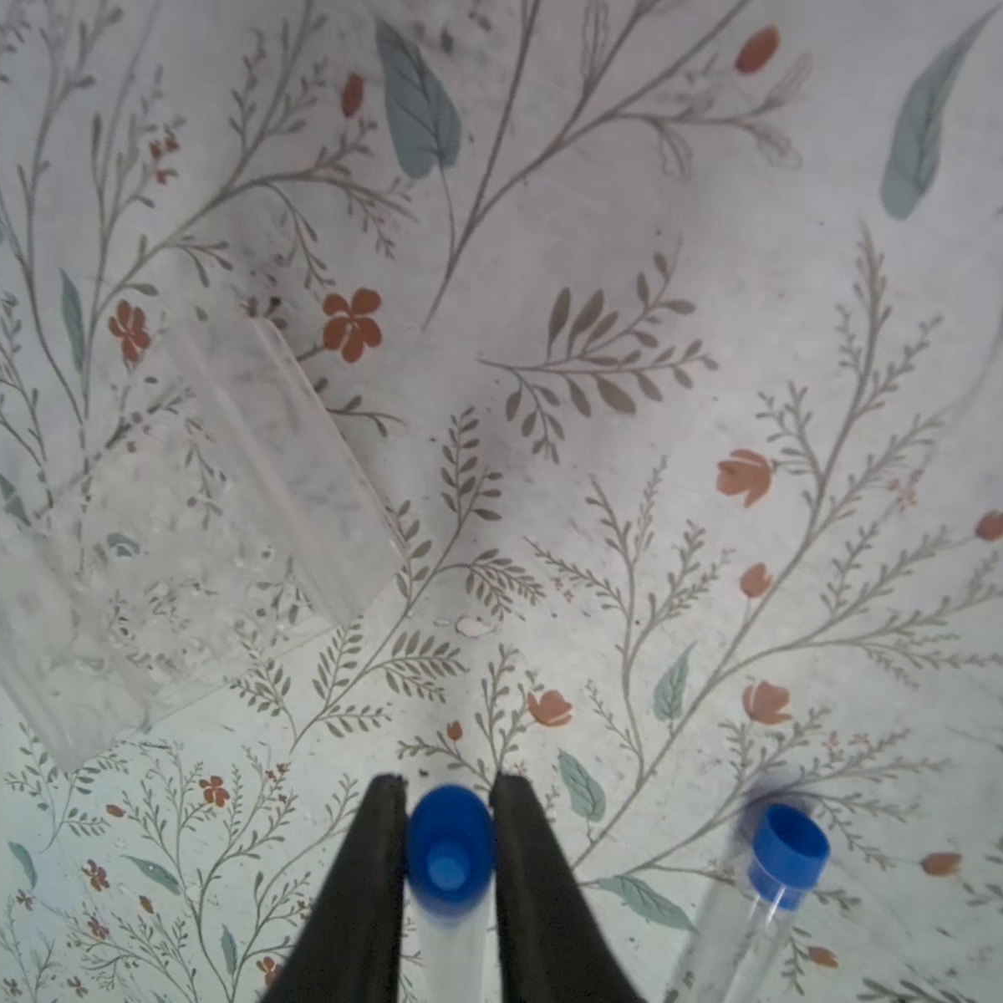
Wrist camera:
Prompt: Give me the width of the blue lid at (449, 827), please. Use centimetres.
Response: 1.2 centimetres.

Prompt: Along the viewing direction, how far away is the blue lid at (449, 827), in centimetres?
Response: 7.8 centimetres.

